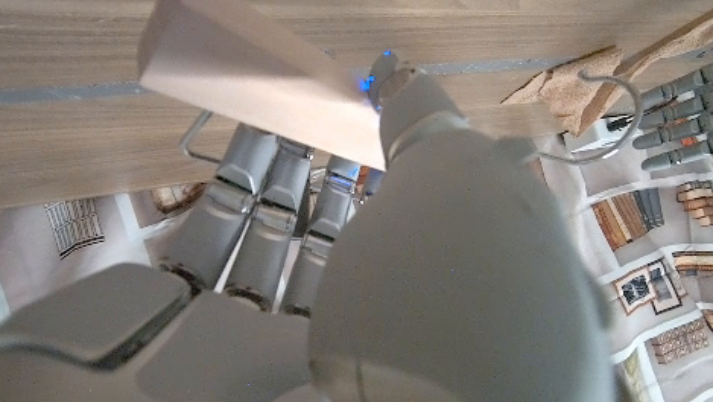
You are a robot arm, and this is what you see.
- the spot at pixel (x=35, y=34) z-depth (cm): 20.5
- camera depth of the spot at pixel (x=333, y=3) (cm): 25.8
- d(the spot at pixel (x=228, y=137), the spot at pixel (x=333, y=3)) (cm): 20.9
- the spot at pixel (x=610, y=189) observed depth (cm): 85.4
